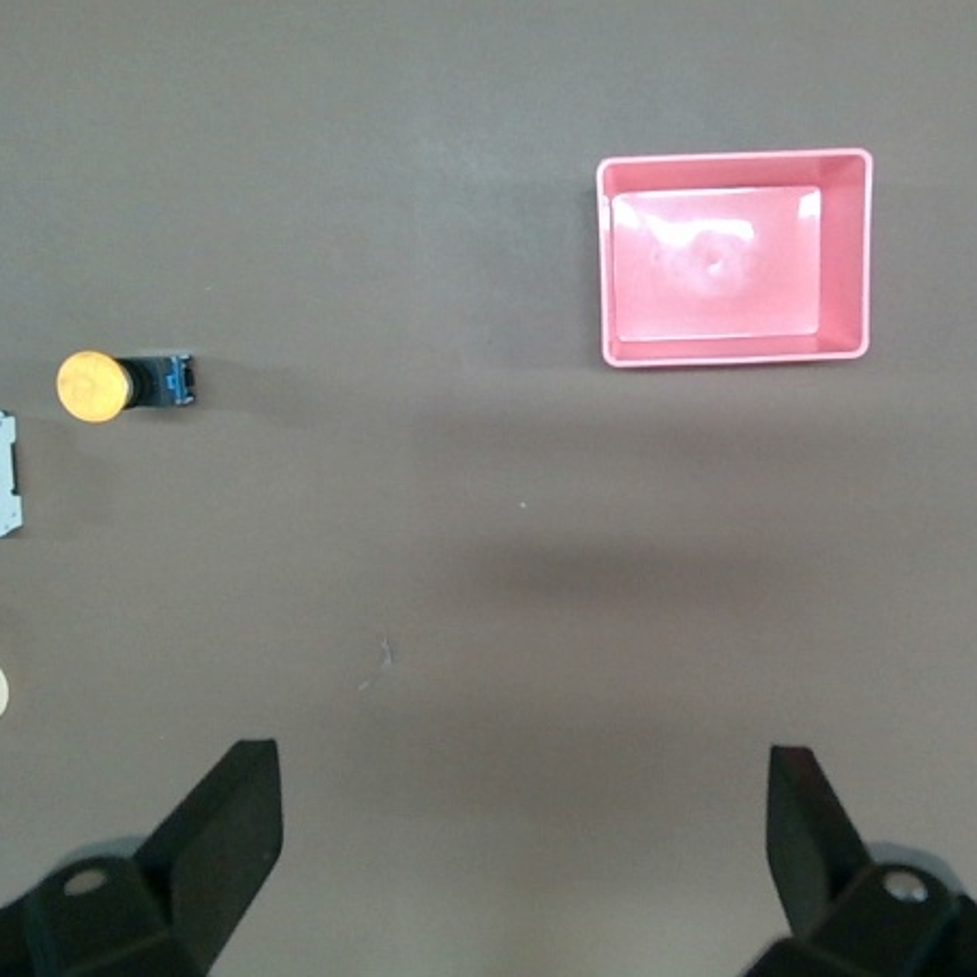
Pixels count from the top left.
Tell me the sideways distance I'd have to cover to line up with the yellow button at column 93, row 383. left 25.5 centimetres
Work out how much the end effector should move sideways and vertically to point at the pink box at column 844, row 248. right 16.0 centimetres; up 14.6 centimetres
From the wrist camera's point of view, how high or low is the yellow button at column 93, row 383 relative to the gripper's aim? up 7.1 centimetres
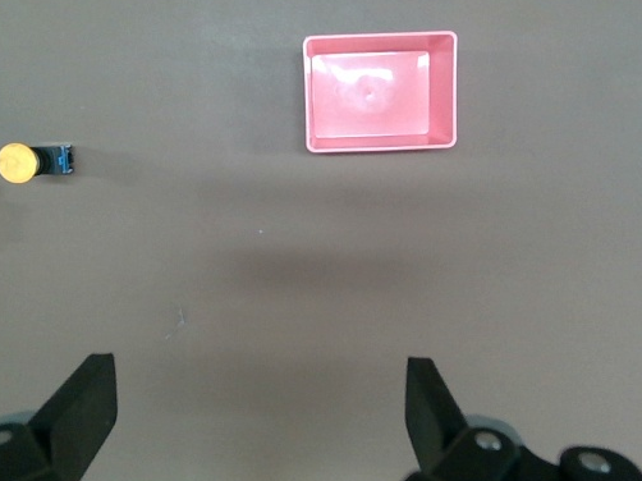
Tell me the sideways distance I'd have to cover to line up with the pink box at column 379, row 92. right 10.2 centimetres
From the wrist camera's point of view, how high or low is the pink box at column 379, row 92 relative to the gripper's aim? up 12.1 centimetres
